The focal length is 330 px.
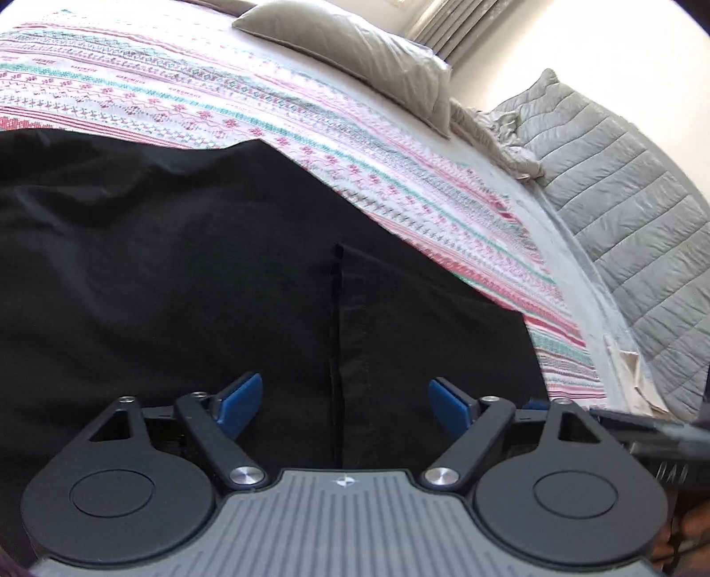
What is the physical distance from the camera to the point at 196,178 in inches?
7.60

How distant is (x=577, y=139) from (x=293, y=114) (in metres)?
1.375

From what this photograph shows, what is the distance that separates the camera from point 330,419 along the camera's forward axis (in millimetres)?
157

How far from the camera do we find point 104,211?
0.144m

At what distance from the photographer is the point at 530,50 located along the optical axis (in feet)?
4.742

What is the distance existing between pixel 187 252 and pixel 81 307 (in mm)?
67

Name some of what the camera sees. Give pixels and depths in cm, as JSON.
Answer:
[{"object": "quilted grey headboard", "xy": [621, 213], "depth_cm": 88.4}, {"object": "patterned bedspread", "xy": [310, 119], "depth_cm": 37.9}, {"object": "grey pillow", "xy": [355, 54], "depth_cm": 64.1}]

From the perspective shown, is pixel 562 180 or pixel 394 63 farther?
pixel 562 180

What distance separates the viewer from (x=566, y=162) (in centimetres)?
108.6

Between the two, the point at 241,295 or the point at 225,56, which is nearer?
the point at 241,295

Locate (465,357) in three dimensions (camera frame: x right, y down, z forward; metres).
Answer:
(0.091, 0.041, 0.241)

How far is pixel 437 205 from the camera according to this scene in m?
0.435

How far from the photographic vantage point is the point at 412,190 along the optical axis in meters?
0.416

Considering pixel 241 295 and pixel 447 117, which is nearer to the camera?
pixel 241 295

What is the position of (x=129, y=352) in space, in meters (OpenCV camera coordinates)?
(-0.092, 0.021, 0.119)

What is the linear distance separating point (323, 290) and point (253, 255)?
0.047 meters

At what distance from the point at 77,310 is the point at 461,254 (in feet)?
1.237

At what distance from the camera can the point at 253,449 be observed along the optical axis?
131 mm
